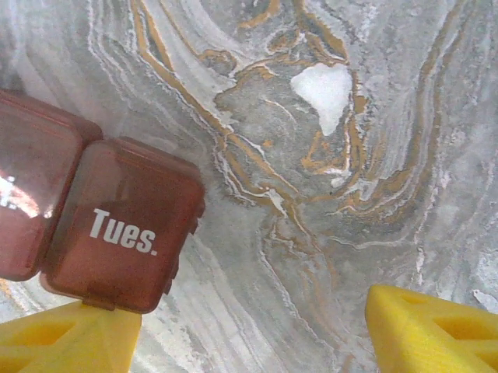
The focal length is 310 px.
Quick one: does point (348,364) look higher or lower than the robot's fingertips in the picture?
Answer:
lower
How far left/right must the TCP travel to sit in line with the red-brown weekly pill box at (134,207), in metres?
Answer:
0.028 m to the left
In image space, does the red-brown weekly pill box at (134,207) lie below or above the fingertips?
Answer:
above
